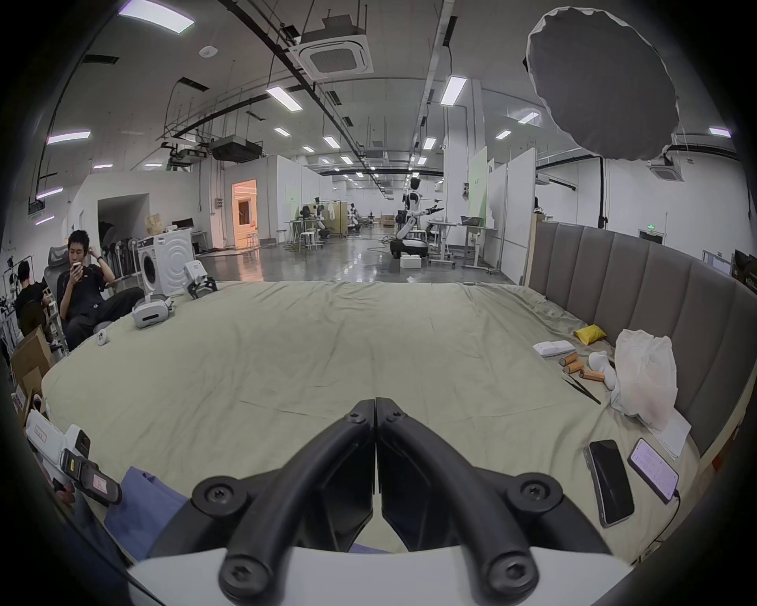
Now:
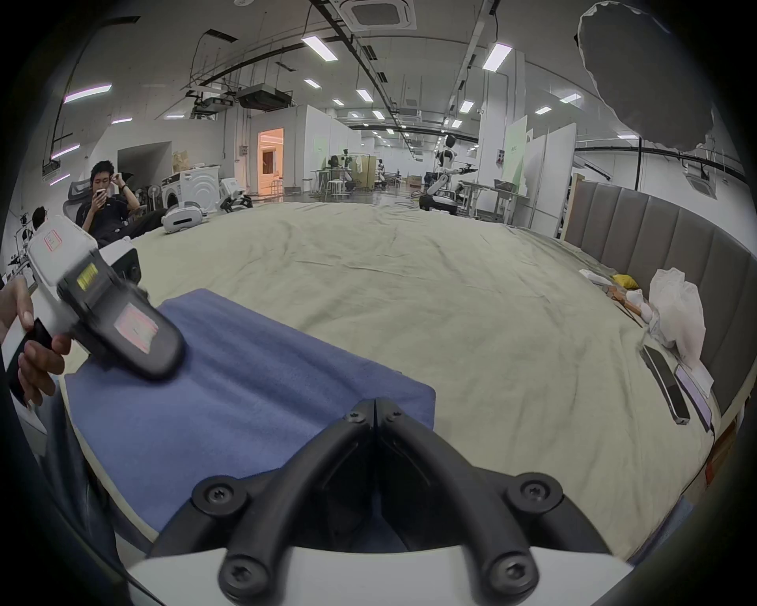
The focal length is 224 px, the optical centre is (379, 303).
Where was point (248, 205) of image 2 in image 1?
[213, 286]
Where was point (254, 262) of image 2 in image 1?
[207, 398]
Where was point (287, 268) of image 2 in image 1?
[232, 409]
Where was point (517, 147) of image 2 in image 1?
[481, 179]
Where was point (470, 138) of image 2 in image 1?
[436, 173]
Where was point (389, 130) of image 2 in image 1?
[359, 173]
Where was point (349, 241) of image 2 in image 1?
[288, 363]
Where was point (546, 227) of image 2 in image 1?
[516, 258]
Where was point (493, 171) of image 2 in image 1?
[460, 205]
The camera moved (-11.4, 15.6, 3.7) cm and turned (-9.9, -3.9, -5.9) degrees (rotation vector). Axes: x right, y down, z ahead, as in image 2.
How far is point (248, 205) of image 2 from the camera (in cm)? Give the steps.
In image 1: (213, 286)
Lens distortion: too large to triangulate
Depth ≈ 92.8 cm
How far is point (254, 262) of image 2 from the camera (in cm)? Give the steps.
In image 1: (207, 398)
Lens distortion: too large to triangulate
Depth ≈ 33.0 cm
